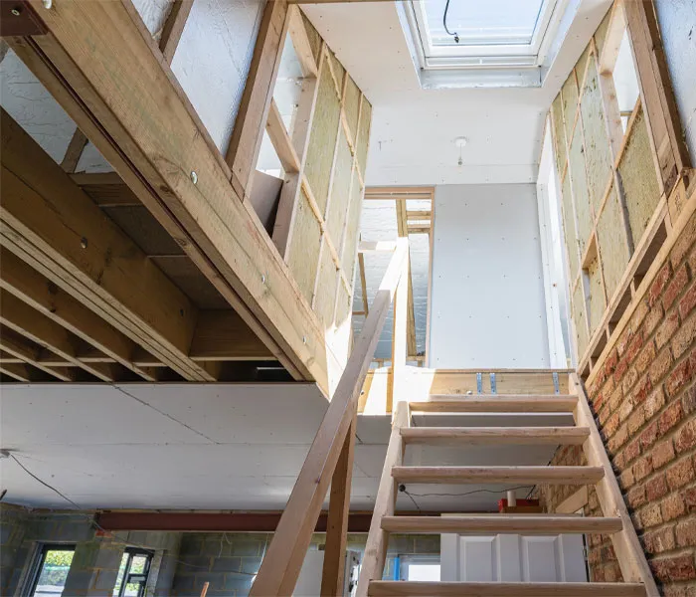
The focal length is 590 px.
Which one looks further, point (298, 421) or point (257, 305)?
point (298, 421)

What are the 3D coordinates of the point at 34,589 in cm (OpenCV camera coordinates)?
(-403, 374, 756)

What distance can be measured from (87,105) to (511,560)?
3.20 m

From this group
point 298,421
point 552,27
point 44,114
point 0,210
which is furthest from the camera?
point 552,27

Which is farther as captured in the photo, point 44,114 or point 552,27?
point 552,27

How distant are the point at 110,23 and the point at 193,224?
59cm

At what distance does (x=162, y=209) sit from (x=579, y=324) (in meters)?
2.72

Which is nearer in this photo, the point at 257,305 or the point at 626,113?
the point at 257,305

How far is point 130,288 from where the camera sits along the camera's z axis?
2.33 meters

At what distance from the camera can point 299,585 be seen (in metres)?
5.05

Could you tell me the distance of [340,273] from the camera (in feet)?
12.6

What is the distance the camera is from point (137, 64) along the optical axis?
1464mm

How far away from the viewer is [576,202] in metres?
3.75

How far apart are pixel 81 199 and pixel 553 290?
4258 mm

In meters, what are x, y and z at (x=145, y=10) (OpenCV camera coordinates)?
(-0.55, -0.79, 1.60)

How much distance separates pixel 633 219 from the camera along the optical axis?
255 cm

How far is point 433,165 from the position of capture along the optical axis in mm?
5809

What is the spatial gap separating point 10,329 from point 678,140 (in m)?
2.82

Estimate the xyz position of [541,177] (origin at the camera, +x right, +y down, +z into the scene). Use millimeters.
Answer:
(1872, -1169, 5691)

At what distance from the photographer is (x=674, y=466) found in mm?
1901

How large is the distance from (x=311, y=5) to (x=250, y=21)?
1406 mm

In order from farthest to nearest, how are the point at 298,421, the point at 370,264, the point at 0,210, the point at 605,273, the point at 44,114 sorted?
the point at 370,264, the point at 298,421, the point at 605,273, the point at 44,114, the point at 0,210

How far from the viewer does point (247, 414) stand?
3.44m
